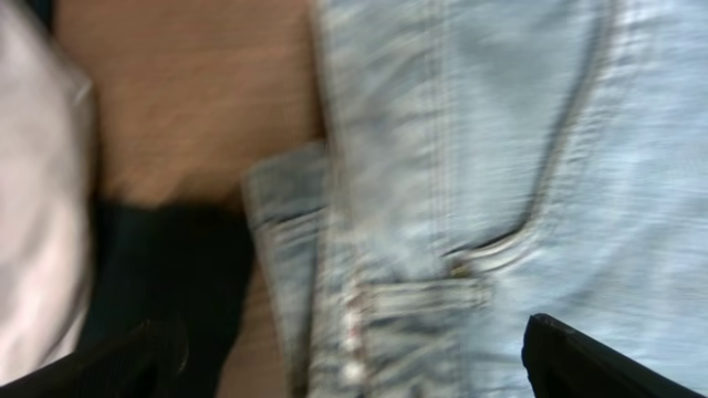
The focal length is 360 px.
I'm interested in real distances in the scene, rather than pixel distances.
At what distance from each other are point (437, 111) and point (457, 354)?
0.12 metres

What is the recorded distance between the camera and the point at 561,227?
0.586 ft

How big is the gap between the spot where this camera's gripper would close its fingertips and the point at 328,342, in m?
0.09

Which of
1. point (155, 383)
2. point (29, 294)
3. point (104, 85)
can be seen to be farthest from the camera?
point (104, 85)

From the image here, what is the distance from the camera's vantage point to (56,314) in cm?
13.8

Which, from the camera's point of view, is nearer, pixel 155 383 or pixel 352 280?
pixel 155 383

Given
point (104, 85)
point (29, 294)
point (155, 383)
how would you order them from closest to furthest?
point (155, 383), point (29, 294), point (104, 85)

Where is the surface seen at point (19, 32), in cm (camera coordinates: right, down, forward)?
(-13.1, -6.5, 13.9)

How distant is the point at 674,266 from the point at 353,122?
17.9cm

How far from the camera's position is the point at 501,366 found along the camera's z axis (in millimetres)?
183

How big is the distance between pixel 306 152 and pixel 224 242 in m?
0.06

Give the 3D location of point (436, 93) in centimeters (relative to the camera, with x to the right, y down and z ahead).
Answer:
(3.9, -5.1, 17.2)

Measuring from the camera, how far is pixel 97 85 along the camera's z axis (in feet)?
0.55

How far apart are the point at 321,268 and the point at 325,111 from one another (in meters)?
0.07

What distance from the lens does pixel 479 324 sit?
18.0cm

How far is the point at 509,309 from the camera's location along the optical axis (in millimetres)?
181

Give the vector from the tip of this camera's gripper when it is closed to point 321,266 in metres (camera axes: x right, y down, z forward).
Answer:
(-0.016, -0.001, 0.079)

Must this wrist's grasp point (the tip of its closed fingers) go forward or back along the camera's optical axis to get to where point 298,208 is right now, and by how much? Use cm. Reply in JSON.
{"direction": "forward", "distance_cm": 7.8}

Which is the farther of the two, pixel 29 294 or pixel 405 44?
pixel 405 44

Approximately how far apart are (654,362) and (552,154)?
12.2cm

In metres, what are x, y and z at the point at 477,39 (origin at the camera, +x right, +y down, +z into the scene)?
(0.058, -0.077, 0.171)

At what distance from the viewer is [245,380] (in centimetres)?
17.9

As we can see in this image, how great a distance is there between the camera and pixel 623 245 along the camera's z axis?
0.18 metres

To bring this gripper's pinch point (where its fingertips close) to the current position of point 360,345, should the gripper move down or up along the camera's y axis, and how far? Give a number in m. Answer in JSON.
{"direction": "down", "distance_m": 0.038}

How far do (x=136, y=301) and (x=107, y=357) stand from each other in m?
0.10

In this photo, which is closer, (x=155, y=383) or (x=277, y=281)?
(x=155, y=383)

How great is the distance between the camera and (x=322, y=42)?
169 millimetres
